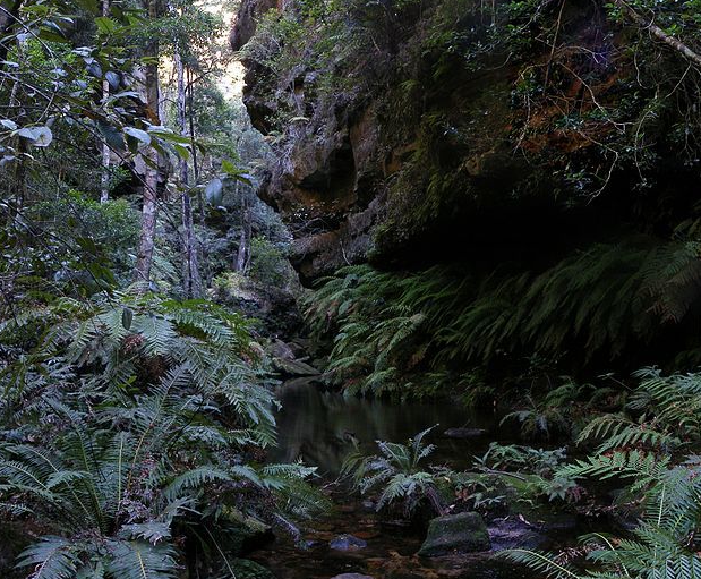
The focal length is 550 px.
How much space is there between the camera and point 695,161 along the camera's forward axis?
4737 mm

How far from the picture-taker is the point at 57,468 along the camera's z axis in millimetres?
2343

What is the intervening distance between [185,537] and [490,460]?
3422 millimetres

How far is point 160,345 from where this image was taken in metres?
2.50

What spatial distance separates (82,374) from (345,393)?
24.4 feet

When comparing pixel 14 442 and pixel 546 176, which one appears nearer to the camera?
pixel 14 442

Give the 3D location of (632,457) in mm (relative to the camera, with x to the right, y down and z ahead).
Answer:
(1375, 817, 2632)

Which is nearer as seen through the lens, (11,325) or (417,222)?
(11,325)

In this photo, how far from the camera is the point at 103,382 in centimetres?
344

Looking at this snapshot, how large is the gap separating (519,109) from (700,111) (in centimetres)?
223

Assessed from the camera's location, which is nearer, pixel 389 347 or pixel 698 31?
pixel 698 31

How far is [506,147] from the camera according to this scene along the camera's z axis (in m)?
6.88

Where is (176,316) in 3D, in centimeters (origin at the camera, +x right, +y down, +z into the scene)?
(-88, 14, 277)

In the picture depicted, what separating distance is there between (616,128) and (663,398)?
2.48 meters

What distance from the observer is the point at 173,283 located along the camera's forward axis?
14366 mm

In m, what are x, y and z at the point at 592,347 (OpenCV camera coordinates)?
(2.92, 0.69, 6.52)

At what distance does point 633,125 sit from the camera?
17.1 feet

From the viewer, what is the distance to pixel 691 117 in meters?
4.93

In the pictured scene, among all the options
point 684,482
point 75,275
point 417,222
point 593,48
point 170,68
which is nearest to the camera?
point 75,275

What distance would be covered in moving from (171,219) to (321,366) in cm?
1397

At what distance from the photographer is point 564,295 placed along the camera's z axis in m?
6.97

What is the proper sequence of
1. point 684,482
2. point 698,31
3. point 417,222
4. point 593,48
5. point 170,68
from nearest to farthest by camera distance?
point 684,482 < point 698,31 < point 593,48 < point 417,222 < point 170,68

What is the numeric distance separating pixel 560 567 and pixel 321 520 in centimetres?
221
